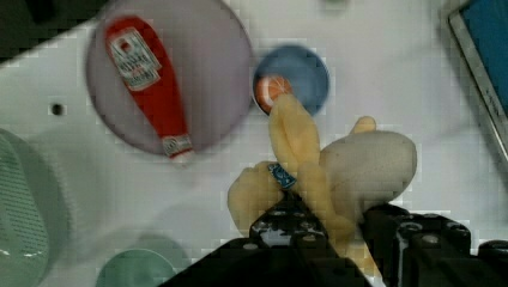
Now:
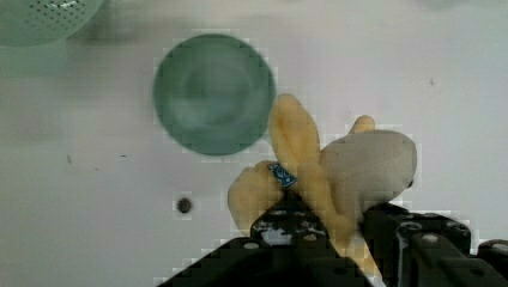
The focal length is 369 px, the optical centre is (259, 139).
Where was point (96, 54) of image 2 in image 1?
out of view
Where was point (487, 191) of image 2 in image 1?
out of view
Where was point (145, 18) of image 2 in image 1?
out of view
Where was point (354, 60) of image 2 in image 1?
out of view
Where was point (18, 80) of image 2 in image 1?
out of view
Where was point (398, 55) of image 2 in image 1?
out of view
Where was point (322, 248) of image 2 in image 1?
on the gripper
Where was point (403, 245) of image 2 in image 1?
on the gripper
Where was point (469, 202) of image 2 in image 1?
out of view
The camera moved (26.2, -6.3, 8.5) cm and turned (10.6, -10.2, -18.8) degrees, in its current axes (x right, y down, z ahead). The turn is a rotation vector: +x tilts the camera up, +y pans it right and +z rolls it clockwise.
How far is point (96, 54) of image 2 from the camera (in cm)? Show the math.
Same point in image 1: out of view, so can't triangulate
Depth ~ 46.0 cm
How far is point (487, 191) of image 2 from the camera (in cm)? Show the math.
Same point in image 1: out of view, so can't triangulate
Depth ~ 41.5 cm
